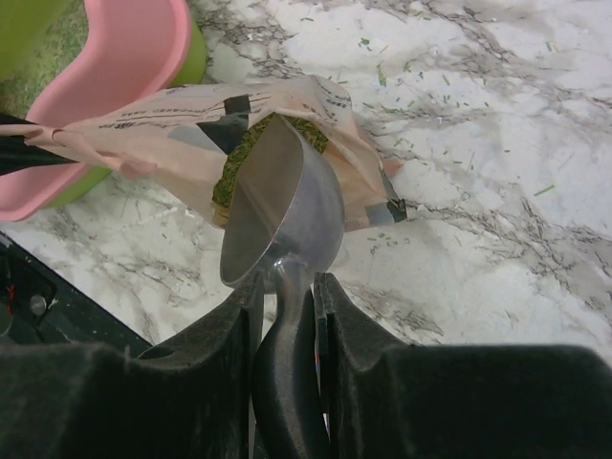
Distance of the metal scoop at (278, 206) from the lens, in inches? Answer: 6.5
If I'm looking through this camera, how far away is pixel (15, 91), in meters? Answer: 0.536
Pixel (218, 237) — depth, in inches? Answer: 17.9
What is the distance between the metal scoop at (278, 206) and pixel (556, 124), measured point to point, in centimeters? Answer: 32.0
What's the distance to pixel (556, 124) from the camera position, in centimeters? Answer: 35.0
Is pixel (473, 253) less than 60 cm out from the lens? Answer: yes
